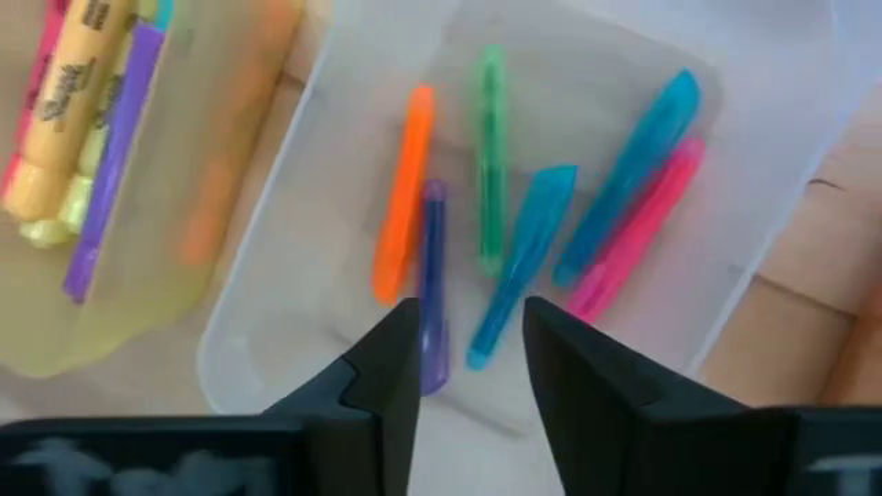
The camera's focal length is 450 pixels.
Question: Sliding a ruler held flat across the picture from its bottom edge upward, which of the slim green marker @ column 491, row 66 or the blue marker @ column 546, row 201 does the ruler reach first?
Answer: the blue marker

Question: Where, right or left, would the translucent yellow bin @ column 228, row 40 be in a left-right mirrored copy of the picture?
Answer: right

Question: Right or left: which direction should I push the translucent yellow bin @ column 228, row 40 to widen its gap from the photo's centre line?
Answer: left

